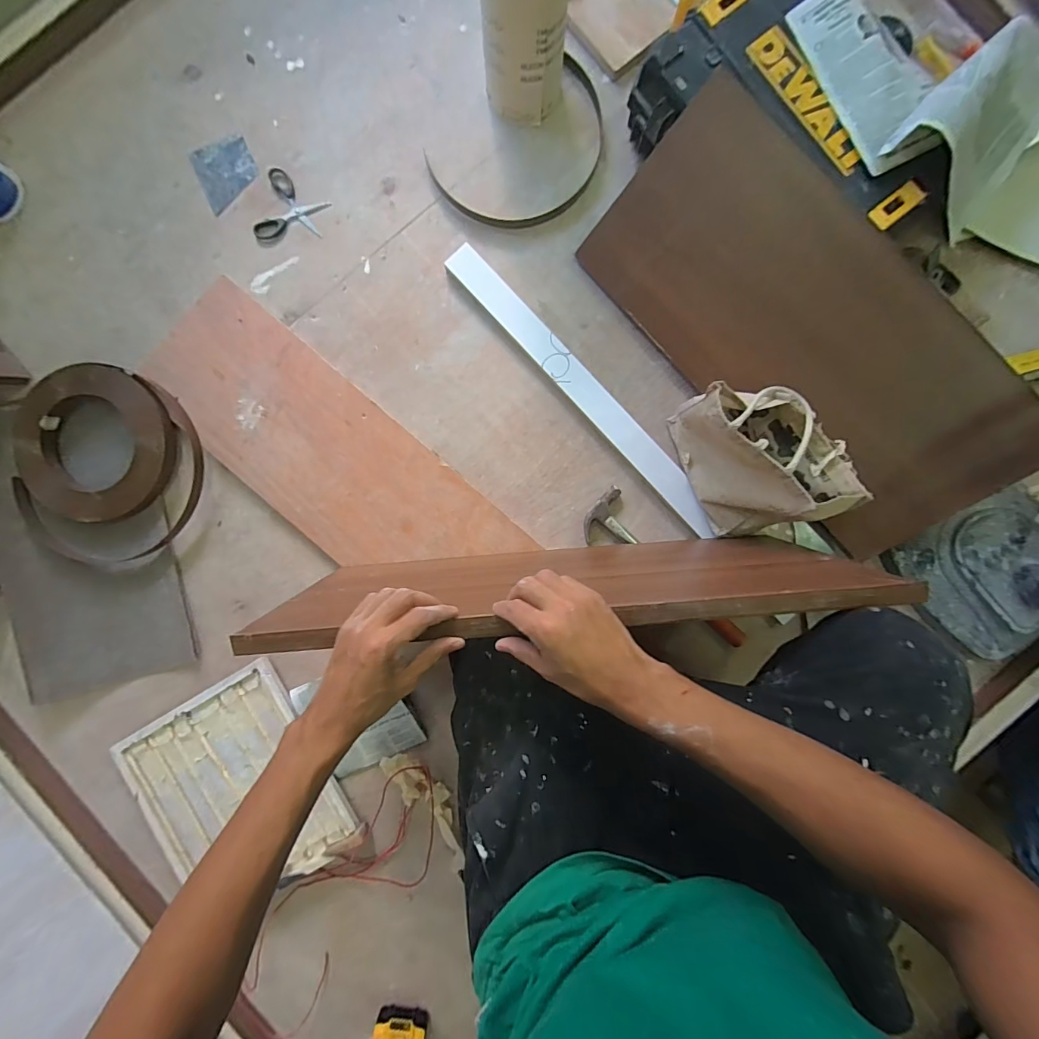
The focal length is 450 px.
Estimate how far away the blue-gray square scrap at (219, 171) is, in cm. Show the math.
Edge pixels: (196, 149), (223, 212)
Actual size across the view ≈ 11.7 cm
Apparent size = √((223 − 196)² + (212 − 149)²) = 69 px
Depth = focal length × actual size ÷ apparent size = 450 × 11.7 ÷ 69 = 76.3 cm
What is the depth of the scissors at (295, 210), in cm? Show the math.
Edge pixels: (281, 168), (261, 243)
Actual size across the view ≈ 13.0 cm
Apparent size = √((281 − 261)² + (243 − 168)²) = 78 px
Depth = focal length × actual size ÷ apparent size = 450 × 13.0 ÷ 78 = 75.0 cm
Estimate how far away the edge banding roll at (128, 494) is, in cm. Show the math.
Edge pixels: (107, 364), (109, 571)
Actual size across the view ≈ 33.3 cm
Apparent size = √((109 − 107)² + (571 − 364)²) = 207 px
Depth = focal length × actual size ÷ apparent size = 450 × 33.3 ÷ 207 = 72.4 cm
